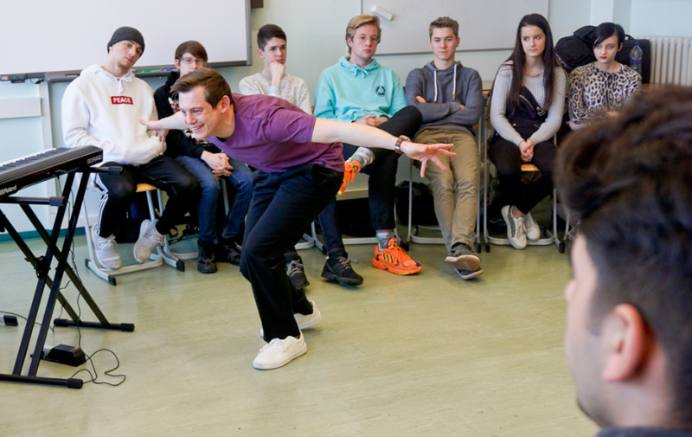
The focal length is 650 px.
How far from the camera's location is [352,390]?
229 cm

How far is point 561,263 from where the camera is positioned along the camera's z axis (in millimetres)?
3725

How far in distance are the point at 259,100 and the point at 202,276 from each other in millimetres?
1475

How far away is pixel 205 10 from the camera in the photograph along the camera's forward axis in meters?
4.30

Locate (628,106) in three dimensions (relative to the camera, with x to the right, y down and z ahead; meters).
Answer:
(0.20, -0.08, 0.46)

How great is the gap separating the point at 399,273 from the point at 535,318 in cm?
87

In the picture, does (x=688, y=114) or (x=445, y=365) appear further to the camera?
(x=445, y=365)

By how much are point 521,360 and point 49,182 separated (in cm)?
324

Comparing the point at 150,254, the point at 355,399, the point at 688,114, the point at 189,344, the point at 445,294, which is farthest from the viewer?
the point at 150,254

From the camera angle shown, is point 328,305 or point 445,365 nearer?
point 445,365

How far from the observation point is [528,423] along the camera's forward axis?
206cm

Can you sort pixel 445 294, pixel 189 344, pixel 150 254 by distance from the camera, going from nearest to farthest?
pixel 189 344
pixel 445 294
pixel 150 254

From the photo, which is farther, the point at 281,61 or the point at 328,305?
the point at 281,61

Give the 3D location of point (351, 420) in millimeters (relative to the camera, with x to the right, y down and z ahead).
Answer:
(18, 654, 2102)

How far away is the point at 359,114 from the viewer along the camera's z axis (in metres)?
4.06

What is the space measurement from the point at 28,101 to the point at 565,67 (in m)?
3.50

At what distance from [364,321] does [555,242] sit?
5.70 ft

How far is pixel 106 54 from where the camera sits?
4.11 meters

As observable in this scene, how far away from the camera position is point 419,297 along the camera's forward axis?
10.5 feet

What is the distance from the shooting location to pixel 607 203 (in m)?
0.45

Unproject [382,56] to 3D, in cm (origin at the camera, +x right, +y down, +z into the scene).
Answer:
(27, -119, 480)

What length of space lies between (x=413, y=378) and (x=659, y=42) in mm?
3537

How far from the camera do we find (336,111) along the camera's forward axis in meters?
4.12
